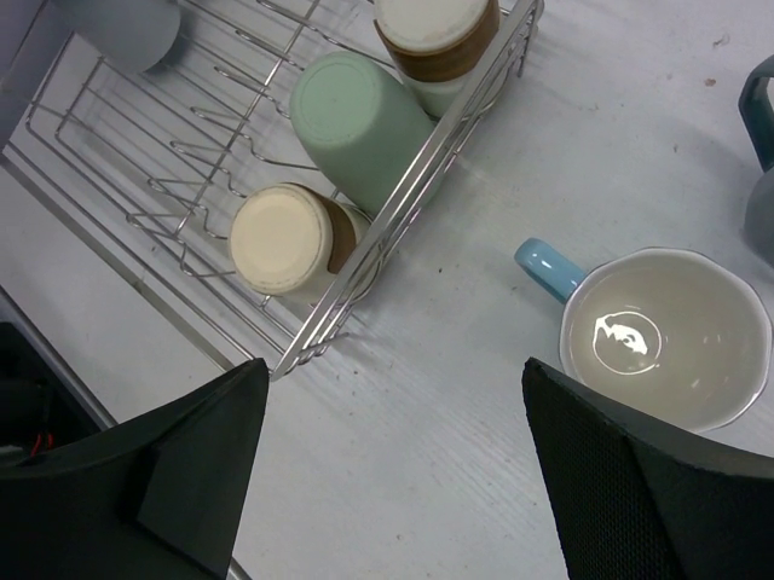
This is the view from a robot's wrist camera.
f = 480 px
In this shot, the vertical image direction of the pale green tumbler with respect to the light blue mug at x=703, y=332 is up.
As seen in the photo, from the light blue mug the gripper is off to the left.
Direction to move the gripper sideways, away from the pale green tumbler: right.
